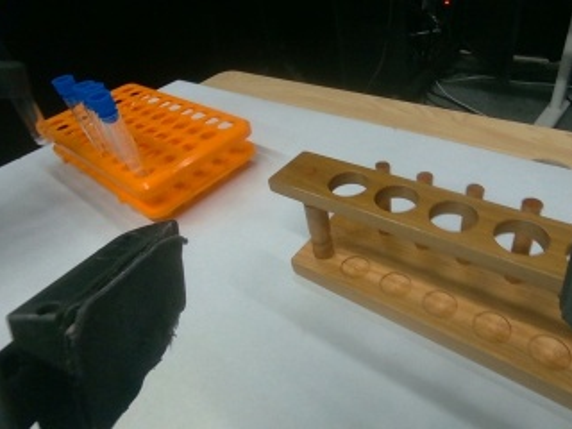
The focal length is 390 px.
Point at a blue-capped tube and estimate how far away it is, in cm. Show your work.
Location: (120, 140)
Edge pixels: (94, 91), (136, 174)
Size in the image = sqrt((136 - 94)**2 + (174 - 91)**2) = 93 px
True size ~ 6.9 cm
Distance from the camera = focal length * true size / size in the image = 390 * 6.9 / 93 = 28.9 cm
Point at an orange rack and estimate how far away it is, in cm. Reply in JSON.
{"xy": [193, 147], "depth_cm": 35.7}
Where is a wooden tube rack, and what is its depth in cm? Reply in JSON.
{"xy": [417, 260], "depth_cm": 25.8}
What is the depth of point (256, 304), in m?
0.267
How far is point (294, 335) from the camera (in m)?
0.244
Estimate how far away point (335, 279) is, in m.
0.256
